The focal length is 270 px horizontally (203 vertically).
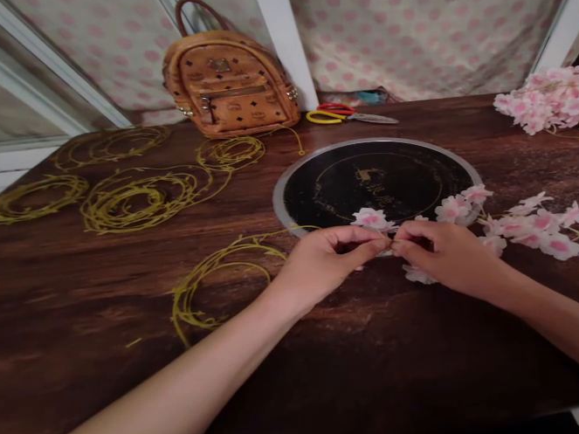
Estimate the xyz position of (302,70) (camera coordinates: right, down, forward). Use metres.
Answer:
(0.023, -0.396, 0.543)

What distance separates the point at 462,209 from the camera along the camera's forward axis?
289 millimetres

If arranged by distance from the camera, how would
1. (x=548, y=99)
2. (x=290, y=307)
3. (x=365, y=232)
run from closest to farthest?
(x=290, y=307)
(x=365, y=232)
(x=548, y=99)

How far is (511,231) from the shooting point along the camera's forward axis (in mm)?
242

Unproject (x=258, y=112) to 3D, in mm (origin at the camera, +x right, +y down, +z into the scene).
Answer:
(-55, -254, 521)

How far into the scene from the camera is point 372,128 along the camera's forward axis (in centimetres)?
51.2

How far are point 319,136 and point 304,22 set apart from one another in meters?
0.344

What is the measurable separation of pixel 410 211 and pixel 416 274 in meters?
0.124

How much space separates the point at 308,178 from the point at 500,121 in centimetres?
41.9

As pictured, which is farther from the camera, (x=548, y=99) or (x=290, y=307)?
(x=548, y=99)

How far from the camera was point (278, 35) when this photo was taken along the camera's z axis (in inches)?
19.12

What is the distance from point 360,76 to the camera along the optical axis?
607 millimetres

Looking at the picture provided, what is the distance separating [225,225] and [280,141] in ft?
0.824

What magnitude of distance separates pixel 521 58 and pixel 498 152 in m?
0.490

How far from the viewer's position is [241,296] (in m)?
0.344

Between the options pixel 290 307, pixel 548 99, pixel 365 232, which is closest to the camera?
pixel 290 307

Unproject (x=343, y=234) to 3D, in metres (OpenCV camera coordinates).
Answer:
(0.056, 0.025, 0.288)

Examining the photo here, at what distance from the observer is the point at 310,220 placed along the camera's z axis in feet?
1.267

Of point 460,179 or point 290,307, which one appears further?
point 460,179

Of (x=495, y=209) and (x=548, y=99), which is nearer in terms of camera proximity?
(x=495, y=209)

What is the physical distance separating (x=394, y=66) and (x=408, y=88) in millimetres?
103

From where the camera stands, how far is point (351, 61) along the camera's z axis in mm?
614

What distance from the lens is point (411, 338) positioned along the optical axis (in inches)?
9.83
